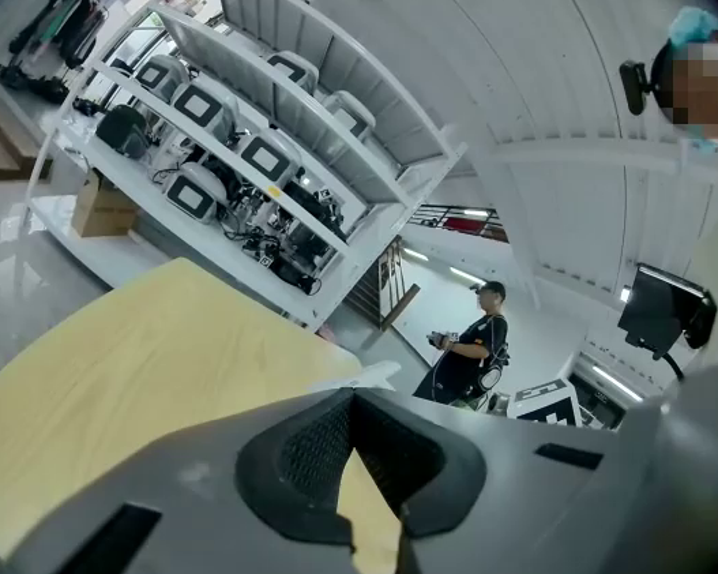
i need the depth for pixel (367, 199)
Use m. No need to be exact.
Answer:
1.52 m
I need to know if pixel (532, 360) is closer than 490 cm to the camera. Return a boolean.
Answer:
True
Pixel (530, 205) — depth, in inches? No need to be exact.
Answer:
79 in
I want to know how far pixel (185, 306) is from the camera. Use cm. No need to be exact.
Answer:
30 cm
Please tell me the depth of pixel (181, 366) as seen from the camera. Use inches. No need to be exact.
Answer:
8 in
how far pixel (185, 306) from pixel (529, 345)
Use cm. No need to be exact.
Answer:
458 cm
